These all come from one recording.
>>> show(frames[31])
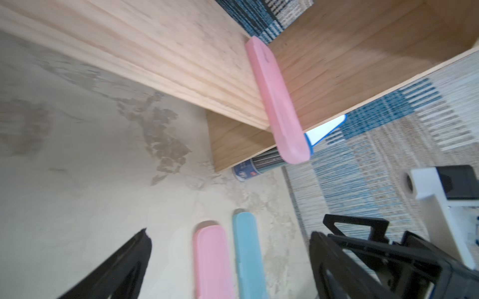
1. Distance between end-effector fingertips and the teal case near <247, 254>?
Something like 35.1 cm.
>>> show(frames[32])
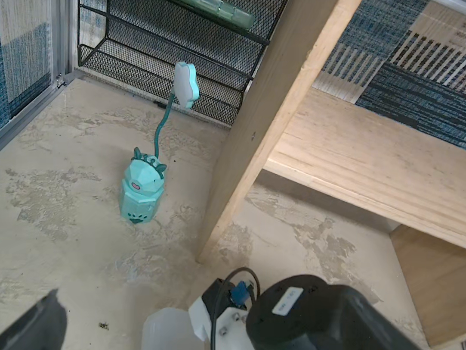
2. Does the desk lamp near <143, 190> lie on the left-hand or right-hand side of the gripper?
It's left for the desk lamp near <143, 190>.
